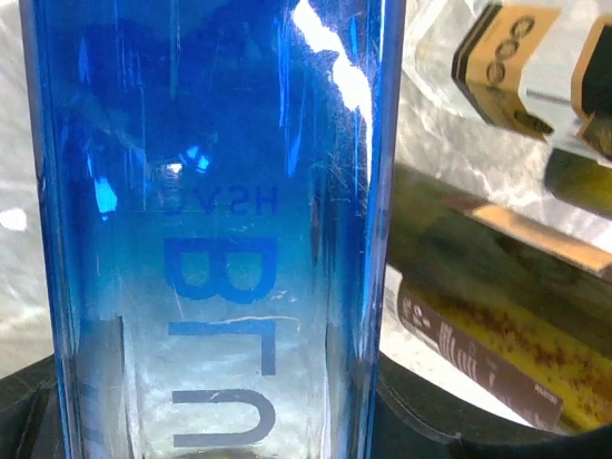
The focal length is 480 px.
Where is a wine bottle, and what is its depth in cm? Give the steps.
Location: (541, 305)
Opposite edges: (502, 400), (572, 239)
Span in pixels = √((572 - 502)² + (400 - 239)²) = 176 px
Physical span ≈ 6.8 cm
Depth = focal length × physical span / span in pixels = 480 × 6.8 / 176 = 18.5 cm
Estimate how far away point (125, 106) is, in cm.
7.3
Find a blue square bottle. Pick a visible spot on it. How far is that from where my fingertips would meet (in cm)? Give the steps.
Where the fingertips would meet: at (228, 326), depth ≈ 14.9 cm
Blue square bottle: at (216, 103), depth ≈ 7.3 cm
Ahead = object depth - fingertip depth = 7.3 - 14.9 = -7.6 cm
Right of the fingertips ≈ 0.1 cm
Down from the fingertips ≈ -4.3 cm
Total distance = √(ahead² + right² + down²) = √((-7.6)² + 0.1² + (-4.3)²) = 8.7 cm
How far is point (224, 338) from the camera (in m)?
0.083
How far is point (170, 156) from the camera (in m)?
0.075
